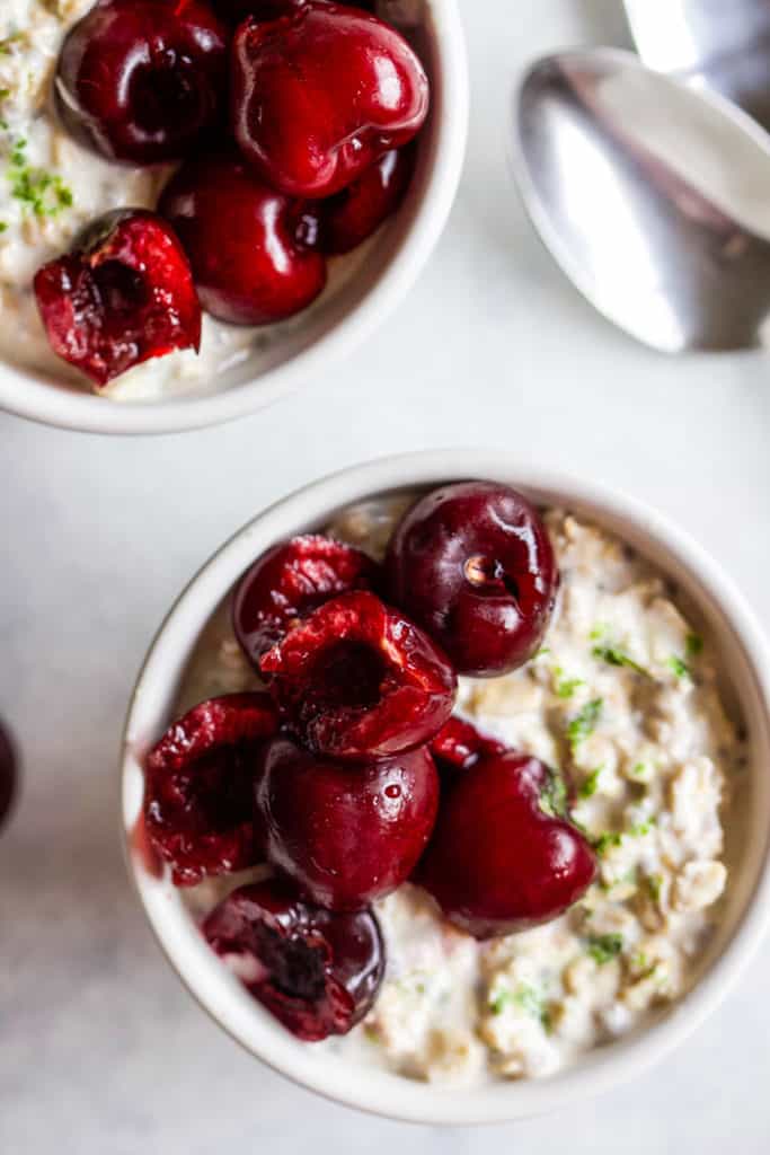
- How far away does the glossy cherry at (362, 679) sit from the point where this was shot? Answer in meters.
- 0.28 m or so.
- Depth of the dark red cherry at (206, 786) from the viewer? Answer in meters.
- I'd say 0.30 m.
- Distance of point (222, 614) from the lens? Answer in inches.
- Its depth is about 12 in.
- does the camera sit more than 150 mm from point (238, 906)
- Yes.
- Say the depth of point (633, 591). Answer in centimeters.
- The depth is 30 cm.
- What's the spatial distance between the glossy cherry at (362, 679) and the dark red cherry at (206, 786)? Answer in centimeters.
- The distance is about 3 cm.
